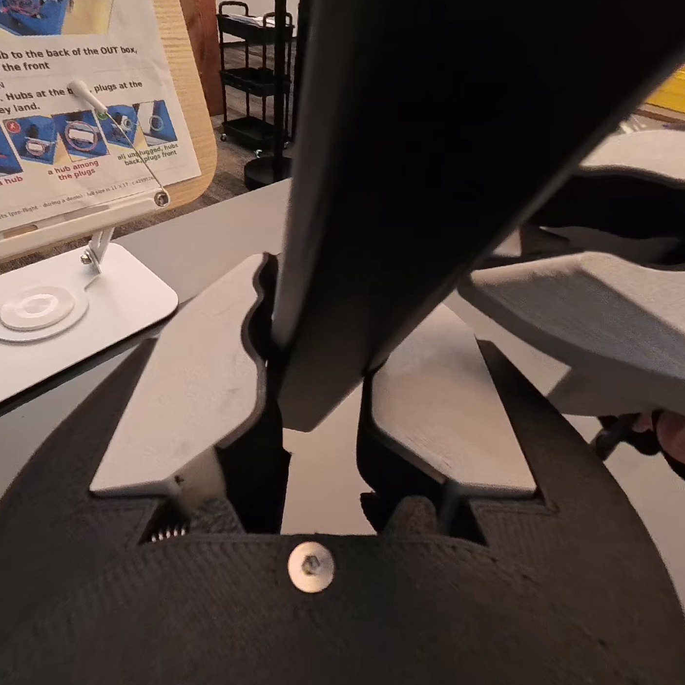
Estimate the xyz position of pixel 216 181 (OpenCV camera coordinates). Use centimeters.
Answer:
(-70.3, -90.2, 204.7)

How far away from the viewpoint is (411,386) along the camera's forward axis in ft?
0.272

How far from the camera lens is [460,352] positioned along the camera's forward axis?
0.299 ft

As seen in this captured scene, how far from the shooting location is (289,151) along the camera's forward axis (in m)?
2.465

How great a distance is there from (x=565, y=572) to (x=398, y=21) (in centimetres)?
6.9

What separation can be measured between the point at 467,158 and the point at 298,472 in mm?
308

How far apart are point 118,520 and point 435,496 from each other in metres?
0.049

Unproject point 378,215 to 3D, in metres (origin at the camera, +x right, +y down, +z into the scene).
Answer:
(0.004, -0.014, 0.042)

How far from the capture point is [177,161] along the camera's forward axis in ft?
1.012

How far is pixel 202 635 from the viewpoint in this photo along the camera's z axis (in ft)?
0.158

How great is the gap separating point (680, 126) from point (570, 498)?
9.7 cm

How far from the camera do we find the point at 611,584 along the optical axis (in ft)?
0.190

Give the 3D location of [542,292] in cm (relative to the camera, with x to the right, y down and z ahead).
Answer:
(3.8, -1.0, 7.6)

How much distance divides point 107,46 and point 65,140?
75mm

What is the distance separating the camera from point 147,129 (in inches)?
11.19

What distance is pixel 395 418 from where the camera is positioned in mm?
77

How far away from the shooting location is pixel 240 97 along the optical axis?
9.849ft

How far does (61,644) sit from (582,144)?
0.244 feet
